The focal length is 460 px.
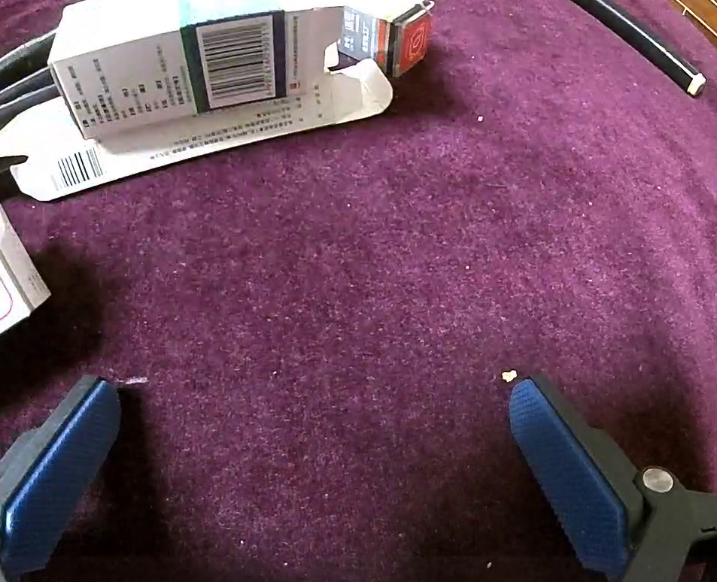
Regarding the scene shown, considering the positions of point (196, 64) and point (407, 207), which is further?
point (407, 207)

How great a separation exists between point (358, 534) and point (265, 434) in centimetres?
3.4

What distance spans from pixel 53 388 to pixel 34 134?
87 millimetres

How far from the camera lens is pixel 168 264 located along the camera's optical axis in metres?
0.127

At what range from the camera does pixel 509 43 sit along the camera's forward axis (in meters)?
0.195

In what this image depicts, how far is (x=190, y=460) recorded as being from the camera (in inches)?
4.06

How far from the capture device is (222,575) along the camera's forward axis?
91 mm

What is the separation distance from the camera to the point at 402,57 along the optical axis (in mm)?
165

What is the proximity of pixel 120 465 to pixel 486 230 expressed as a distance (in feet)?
0.410

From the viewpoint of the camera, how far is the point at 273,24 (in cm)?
10.9

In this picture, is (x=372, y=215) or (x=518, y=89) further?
(x=518, y=89)

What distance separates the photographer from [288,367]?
0.117 meters

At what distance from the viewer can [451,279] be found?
0.434 feet

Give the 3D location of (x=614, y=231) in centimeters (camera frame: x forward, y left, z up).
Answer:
(14.6, -9.1, 1.9)

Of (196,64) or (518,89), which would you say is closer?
(196,64)

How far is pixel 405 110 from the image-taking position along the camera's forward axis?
0.538 feet

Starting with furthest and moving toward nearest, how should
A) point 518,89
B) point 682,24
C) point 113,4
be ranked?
1. point 682,24
2. point 518,89
3. point 113,4

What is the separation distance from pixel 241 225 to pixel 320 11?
0.220 ft

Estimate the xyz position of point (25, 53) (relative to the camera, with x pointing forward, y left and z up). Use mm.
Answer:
(156, 157, 111)

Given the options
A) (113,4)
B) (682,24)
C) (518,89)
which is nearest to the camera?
(113,4)

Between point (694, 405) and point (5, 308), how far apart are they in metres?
0.197

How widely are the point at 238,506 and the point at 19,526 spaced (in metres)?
0.054

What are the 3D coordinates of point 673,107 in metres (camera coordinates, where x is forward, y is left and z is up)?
(0.190, -0.171, 0.091)
